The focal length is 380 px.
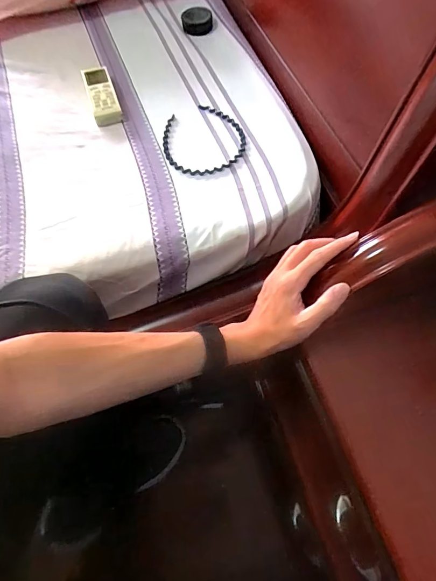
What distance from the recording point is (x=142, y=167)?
53.4cm

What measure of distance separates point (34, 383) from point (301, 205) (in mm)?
378

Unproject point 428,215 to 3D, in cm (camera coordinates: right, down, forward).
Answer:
(21.3, -7.5, 38.2)

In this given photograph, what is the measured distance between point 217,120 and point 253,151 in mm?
102

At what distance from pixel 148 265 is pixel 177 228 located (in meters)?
0.06

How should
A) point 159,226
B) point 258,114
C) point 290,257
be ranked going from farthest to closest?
point 258,114
point 159,226
point 290,257

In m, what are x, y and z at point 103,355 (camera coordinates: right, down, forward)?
(-0.104, 0.059, 0.342)

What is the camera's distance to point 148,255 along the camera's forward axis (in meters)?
0.47

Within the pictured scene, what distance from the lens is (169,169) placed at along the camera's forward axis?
21.53 inches

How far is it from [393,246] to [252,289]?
0.22 metres

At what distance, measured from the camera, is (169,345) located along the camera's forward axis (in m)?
0.38

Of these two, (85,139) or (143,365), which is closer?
(143,365)

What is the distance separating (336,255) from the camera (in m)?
0.41

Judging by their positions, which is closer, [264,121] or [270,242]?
[270,242]

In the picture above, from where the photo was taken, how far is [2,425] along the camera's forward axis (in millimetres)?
300

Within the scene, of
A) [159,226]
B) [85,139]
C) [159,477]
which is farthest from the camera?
[159,477]

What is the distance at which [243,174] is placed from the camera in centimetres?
53.7

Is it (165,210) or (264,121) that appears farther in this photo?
(264,121)

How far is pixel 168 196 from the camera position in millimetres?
520

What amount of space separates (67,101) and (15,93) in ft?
0.37

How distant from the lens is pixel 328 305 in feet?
1.26

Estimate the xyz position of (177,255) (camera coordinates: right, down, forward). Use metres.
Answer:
(-0.052, -0.045, 0.482)

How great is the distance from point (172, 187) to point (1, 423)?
0.35 m
